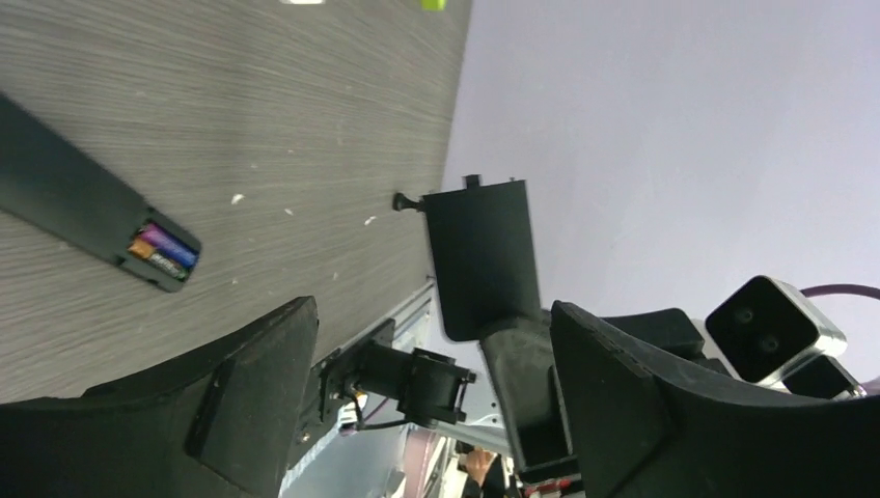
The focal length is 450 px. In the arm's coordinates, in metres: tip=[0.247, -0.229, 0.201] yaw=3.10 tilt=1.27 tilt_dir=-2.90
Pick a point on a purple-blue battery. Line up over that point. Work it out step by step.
Purple-blue battery: at (169, 246)
Where the gripper would land: (47, 222)
Error right in the image ≈ 0.050 m
Error up in the image ≈ -0.044 m
Image right, in the arm's axes = (cos(yaw), sin(yaw)) = (cos(3.10), sin(3.10)) = (-0.999, 0.042)
Image up, in the arm's axes = (-sin(yaw), cos(yaw)) = (-0.042, -0.999)
Move = error right × image right + error up × image up = 0.050 × (-0.999, 0.042) + (-0.044) × (-0.042, -0.999) = (-0.048, 0.046) m
Goal = tip + move = (0.247, -0.229) + (-0.048, 0.046) = (0.199, -0.183) m
Length of the move = √((-0.048)² + 0.046²) = 0.066 m
Lined up already (within 0.02 m)? 0.066 ≥ 0.02, so no
